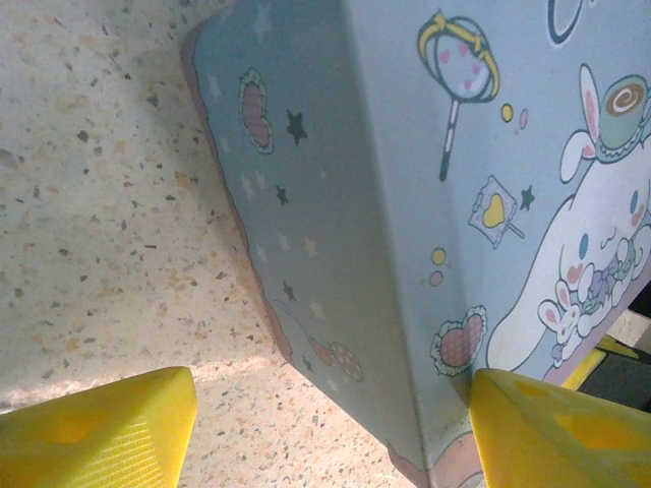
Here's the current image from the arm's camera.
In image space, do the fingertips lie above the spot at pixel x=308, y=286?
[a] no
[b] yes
[a]

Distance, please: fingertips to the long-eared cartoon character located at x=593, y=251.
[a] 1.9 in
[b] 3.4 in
[b]

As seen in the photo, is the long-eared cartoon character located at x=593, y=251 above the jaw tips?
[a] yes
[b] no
[a]

